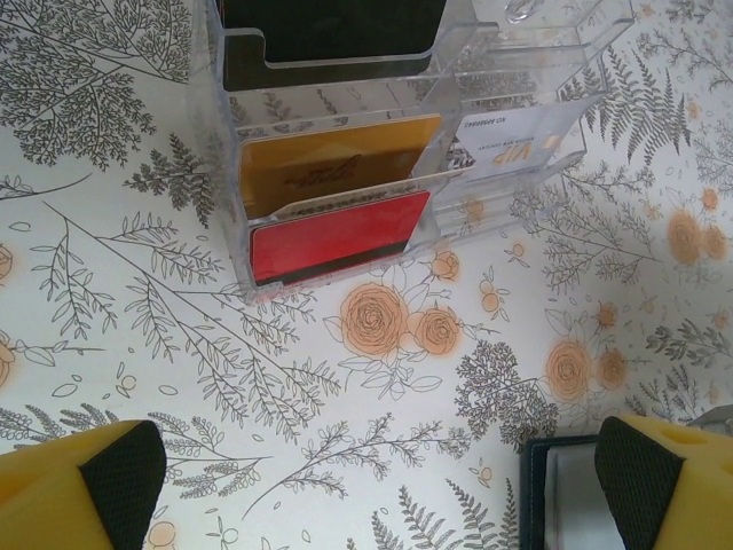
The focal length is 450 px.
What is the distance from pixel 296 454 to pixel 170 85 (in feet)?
0.627

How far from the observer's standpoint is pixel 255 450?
212 mm

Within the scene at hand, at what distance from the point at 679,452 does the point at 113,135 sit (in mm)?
233

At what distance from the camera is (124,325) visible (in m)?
0.196

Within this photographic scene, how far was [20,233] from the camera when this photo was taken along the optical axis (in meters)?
0.185

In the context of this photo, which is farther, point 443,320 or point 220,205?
point 443,320

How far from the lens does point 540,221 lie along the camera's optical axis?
11.96 inches

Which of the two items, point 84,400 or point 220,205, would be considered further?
point 220,205

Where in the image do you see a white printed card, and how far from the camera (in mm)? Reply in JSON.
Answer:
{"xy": [504, 143], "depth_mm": 228}

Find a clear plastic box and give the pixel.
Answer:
[538,80]

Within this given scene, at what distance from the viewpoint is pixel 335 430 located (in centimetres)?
22.9

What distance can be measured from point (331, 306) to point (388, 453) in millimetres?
85

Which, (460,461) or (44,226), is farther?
(460,461)

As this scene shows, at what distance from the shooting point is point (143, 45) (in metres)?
0.213

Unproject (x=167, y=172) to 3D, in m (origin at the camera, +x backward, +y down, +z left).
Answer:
(-0.211, -0.049, 0.096)

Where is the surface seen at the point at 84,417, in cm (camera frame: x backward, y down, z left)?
(-18.6, 6.0, 12.1)

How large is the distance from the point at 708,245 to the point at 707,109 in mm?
129

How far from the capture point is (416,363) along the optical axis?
9.95 inches

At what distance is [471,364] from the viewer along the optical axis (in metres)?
0.268
